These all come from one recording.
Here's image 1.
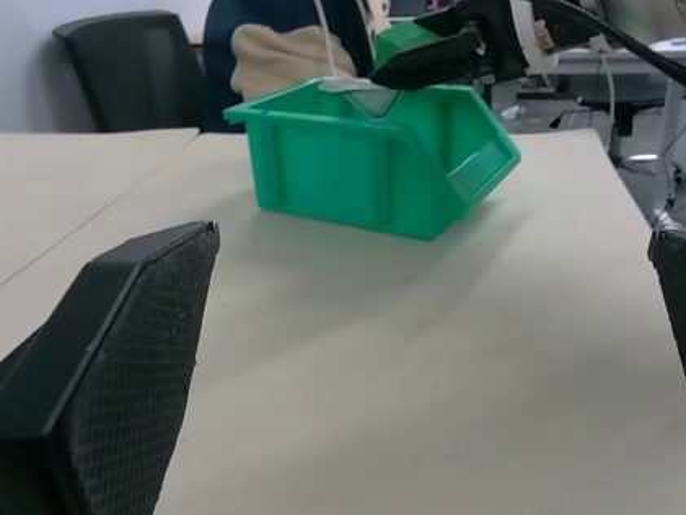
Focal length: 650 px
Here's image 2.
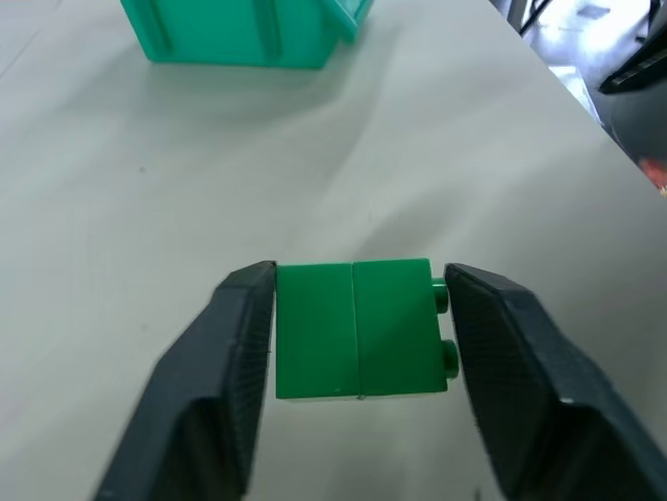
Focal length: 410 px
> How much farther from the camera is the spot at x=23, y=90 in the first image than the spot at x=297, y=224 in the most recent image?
0.705 meters.
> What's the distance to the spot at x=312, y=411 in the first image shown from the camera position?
Roughly 0.280 meters.
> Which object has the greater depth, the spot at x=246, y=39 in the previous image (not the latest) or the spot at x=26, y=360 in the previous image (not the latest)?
The spot at x=246, y=39 in the previous image (not the latest).
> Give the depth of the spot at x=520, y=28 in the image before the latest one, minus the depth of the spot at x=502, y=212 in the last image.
0.189 meters.
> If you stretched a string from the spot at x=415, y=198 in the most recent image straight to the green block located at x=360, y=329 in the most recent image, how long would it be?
Roughly 0.119 meters.
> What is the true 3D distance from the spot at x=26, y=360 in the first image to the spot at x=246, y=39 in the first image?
Roughly 0.865 meters.
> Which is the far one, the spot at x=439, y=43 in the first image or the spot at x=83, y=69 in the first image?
The spot at x=83, y=69 in the first image.
